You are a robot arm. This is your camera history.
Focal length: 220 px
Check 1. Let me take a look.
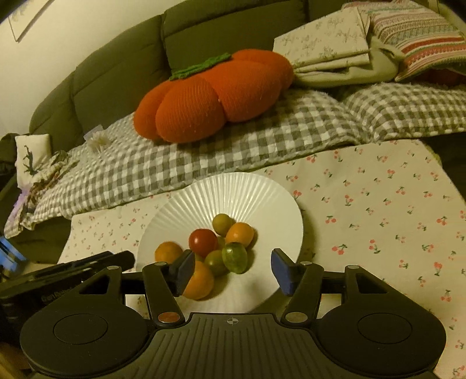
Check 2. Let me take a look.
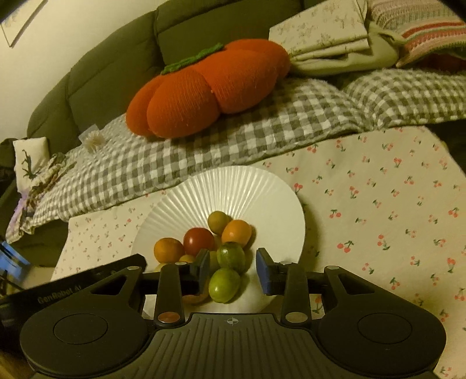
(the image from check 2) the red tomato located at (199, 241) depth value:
0.241 m
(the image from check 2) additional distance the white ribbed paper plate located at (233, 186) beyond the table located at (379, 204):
0.068 m
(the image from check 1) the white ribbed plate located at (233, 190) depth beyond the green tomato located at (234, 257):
0.084 m
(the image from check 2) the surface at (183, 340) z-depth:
0.047 m
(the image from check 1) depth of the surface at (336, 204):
0.268 m
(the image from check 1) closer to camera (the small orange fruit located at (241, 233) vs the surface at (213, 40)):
the small orange fruit located at (241, 233)
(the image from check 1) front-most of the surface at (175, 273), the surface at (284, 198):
the surface at (175, 273)
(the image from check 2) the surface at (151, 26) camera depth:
0.642 m
